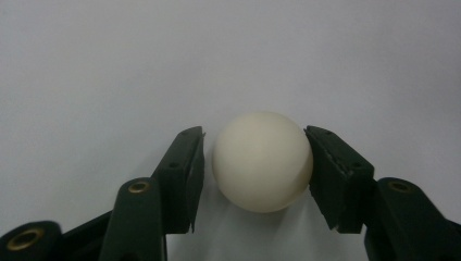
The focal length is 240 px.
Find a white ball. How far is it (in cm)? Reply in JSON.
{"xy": [263, 160], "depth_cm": 7.2}
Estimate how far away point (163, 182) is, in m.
0.069
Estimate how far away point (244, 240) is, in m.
0.099
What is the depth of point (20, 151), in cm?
11.5
